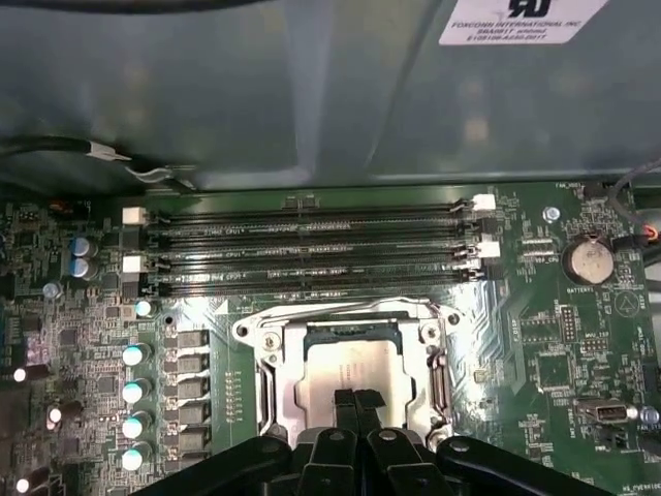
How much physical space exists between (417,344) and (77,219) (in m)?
0.16

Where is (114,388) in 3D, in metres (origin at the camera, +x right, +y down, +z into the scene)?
(-0.091, 0.058, 0.174)

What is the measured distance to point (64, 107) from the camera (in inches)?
4.62

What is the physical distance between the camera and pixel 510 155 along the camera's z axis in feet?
0.54

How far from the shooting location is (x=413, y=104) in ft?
0.39

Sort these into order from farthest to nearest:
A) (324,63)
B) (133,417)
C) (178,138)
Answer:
1. (133,417)
2. (178,138)
3. (324,63)

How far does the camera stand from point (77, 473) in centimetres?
16.8

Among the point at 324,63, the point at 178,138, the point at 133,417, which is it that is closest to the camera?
the point at 324,63

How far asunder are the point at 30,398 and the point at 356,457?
0.15 metres

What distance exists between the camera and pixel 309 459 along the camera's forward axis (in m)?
0.11

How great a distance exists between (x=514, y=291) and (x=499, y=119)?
89 millimetres

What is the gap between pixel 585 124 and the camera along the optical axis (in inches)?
5.49

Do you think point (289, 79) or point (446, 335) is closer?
point (289, 79)

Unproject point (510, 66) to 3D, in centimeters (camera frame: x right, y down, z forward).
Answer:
(4.6, -4.6, 10.1)

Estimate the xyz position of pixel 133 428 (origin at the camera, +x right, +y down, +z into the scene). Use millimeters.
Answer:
(-79, 71, 164)

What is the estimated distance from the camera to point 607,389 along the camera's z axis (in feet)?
0.61

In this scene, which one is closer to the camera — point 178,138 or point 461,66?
point 461,66

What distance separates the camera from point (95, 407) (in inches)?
6.78

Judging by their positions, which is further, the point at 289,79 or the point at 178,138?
the point at 178,138

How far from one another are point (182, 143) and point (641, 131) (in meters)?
0.17

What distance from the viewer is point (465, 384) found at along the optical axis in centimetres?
18.2

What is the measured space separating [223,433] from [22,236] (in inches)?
4.90

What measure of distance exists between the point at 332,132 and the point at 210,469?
104 millimetres
